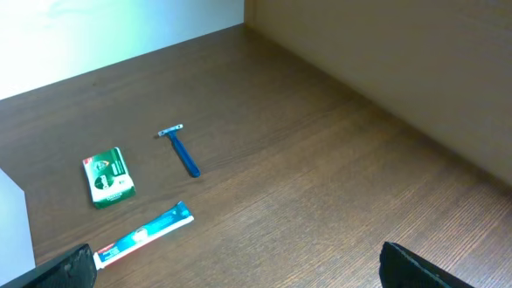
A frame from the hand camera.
1. Panning which way, right or left, would be sensible if you want the toothpaste tube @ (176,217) centred in the shot?
Left
2. If this photo were flipped vertically, which side would the toothpaste tube be on, left or right?
Left
